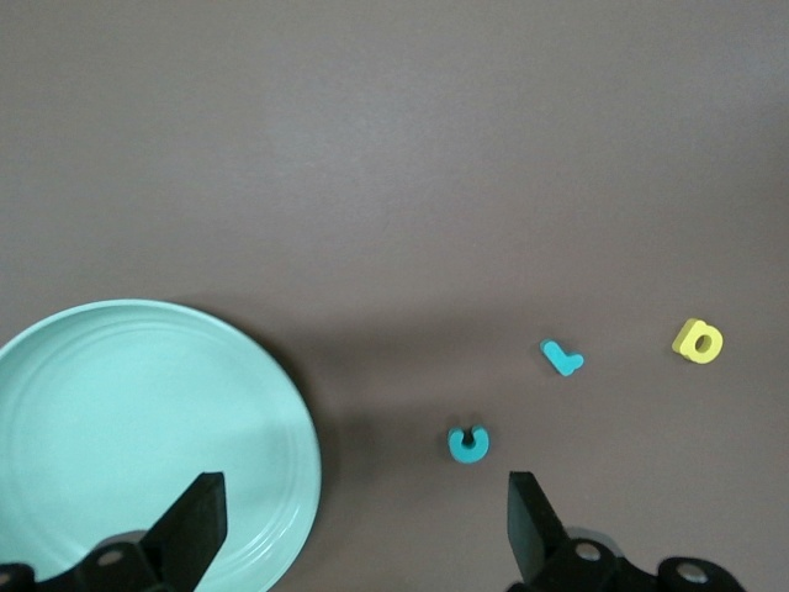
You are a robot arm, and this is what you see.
<question>Fingertips: closer than 9.8 cm to the plate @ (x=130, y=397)?</question>
<answer>no</answer>
<question>Fingertips: closer than 60 cm to the yellow letter?</question>
<answer>yes</answer>
